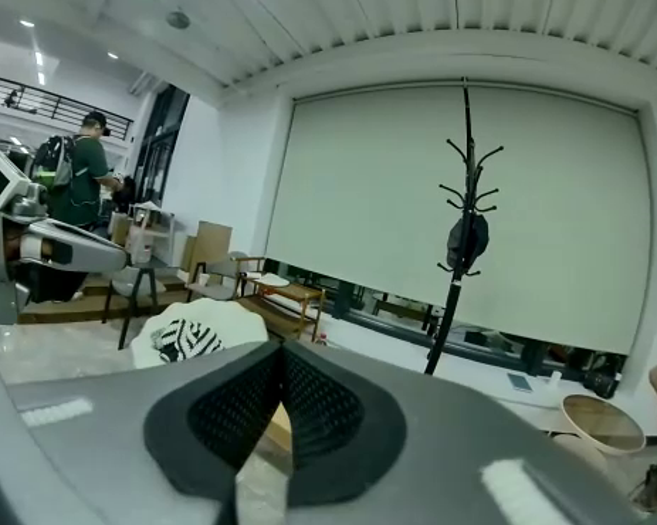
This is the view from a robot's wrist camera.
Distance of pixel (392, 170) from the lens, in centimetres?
159 cm
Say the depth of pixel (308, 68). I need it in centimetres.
152 cm
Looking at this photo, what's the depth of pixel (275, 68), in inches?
66 in
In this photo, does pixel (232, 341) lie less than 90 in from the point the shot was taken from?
yes
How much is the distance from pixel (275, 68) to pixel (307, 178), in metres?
1.28 m
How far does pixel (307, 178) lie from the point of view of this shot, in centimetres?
190 cm
